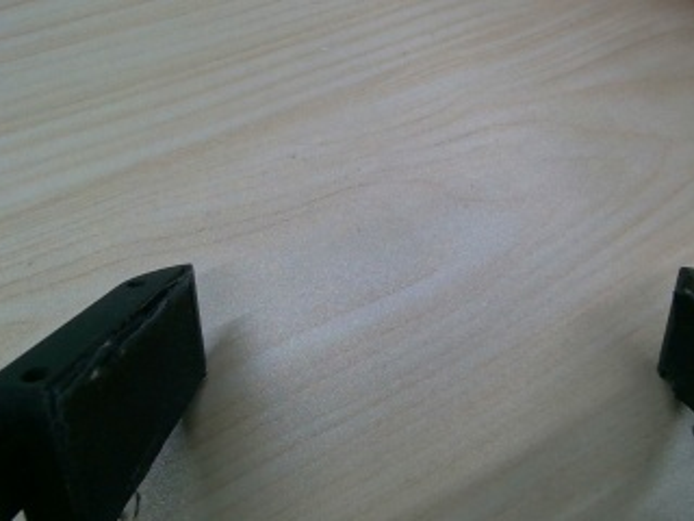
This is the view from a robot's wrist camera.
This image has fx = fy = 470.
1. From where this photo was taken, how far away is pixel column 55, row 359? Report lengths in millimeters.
64 mm.
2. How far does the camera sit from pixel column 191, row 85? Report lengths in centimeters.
14.7 cm.
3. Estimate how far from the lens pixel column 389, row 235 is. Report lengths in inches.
4.9 in.
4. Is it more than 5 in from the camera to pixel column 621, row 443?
Nope.
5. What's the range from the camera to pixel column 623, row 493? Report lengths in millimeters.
98 mm.
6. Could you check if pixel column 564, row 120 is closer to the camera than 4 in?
Nope.
